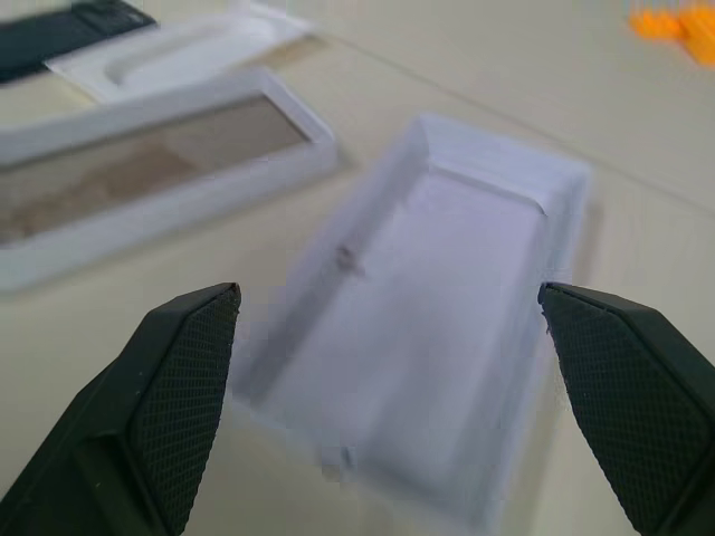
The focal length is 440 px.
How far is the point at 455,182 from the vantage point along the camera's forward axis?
24.1cm

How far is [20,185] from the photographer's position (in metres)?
0.219

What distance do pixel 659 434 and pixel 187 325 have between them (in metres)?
0.076

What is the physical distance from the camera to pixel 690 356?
6.6 cm

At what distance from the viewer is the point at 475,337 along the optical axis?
0.181 metres

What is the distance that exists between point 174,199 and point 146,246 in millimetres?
25

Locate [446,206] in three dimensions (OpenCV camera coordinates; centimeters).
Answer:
(4.9, -3.2, 22.9)

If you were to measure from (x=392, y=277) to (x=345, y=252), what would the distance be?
0.079 feet

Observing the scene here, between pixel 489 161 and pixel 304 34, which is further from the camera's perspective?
pixel 304 34

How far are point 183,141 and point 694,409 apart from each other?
0.827 ft

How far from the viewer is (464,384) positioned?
0.167m

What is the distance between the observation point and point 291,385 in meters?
0.159

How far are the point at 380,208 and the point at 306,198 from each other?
0.037 metres

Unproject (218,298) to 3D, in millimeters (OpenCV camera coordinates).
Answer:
(-27, 6, 90)

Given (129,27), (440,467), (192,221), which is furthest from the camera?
(129,27)

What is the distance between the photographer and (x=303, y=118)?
0.266m

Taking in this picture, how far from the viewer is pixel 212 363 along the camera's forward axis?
82 millimetres

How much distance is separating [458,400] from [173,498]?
0.387 ft

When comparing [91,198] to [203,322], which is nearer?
[203,322]

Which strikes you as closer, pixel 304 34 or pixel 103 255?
pixel 103 255

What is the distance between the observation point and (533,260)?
0.681 ft

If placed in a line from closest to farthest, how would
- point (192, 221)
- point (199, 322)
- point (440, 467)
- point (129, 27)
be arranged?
point (199, 322) → point (440, 467) → point (192, 221) → point (129, 27)

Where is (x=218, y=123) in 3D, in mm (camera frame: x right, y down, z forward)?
(-79, -86, 260)
